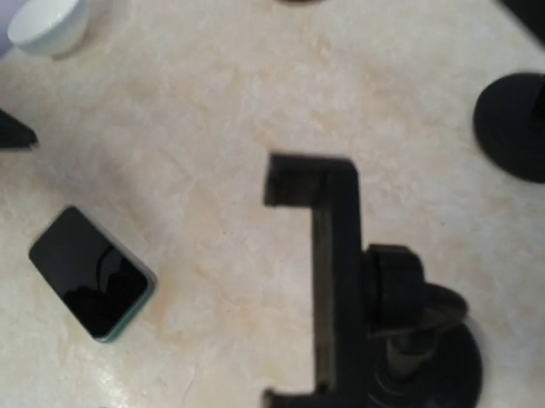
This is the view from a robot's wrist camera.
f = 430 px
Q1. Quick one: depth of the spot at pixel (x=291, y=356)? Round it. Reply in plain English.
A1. Relative to the camera, the spot at pixel (x=291, y=356) sits at a depth of 31 centimetres.

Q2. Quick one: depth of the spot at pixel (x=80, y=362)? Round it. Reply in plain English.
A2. Relative to the camera, the spot at pixel (x=80, y=362) sits at a depth of 34 centimetres.

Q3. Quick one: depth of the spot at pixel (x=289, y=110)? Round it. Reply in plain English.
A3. Relative to the camera, the spot at pixel (x=289, y=110) sits at a depth of 41 centimetres.

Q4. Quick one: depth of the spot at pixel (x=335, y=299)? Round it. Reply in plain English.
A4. Relative to the camera, the spot at pixel (x=335, y=299) sits at a depth of 10 centimetres.

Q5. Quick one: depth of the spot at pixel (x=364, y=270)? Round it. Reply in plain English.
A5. Relative to the camera, the spot at pixel (x=364, y=270) sits at a depth of 11 centimetres.

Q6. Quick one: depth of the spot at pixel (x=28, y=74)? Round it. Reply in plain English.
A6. Relative to the camera, the spot at pixel (x=28, y=74) sits at a depth of 57 centimetres.

